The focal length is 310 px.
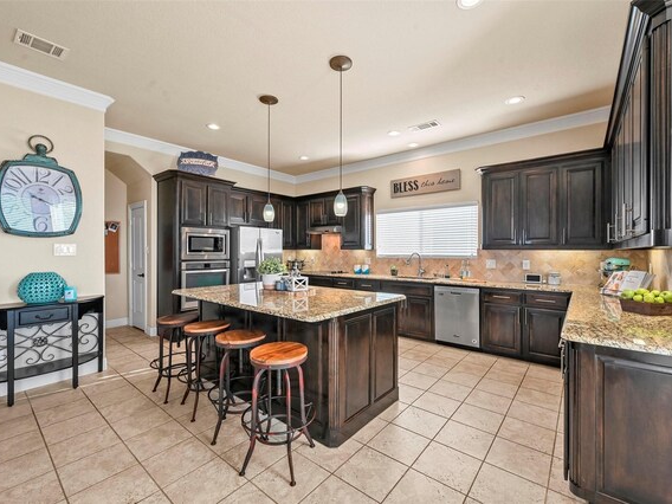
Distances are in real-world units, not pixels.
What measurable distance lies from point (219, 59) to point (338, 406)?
10.2ft

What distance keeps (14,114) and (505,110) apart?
525 cm

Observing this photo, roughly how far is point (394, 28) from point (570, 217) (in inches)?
120

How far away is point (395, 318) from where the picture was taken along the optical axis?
9.35ft

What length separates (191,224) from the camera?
4.99 meters

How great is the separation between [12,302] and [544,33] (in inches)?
208

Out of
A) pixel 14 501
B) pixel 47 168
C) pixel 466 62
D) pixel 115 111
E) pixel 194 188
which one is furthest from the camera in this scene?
pixel 194 188

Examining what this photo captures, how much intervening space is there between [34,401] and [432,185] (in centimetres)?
548

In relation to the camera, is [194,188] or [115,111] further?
[194,188]

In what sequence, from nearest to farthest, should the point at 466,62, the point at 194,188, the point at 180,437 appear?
the point at 180,437 → the point at 466,62 → the point at 194,188

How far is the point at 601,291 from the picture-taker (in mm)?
3132

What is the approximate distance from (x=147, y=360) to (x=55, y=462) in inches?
78.1

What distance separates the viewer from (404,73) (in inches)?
119

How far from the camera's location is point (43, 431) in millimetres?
2514

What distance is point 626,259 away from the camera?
3488 millimetres

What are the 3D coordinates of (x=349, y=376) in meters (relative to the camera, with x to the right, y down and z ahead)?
(0.11, 0.94, 2.37)

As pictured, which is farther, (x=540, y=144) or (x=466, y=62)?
(x=540, y=144)

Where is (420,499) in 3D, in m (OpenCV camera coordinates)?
(0.48, 1.38, 1.74)

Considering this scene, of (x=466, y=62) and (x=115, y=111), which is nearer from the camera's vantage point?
(x=466, y=62)

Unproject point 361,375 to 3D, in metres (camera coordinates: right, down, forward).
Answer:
(0.21, 0.98, 2.49)

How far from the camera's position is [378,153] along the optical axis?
221 inches

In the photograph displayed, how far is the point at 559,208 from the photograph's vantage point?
3.81m

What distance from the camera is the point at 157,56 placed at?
9.35ft
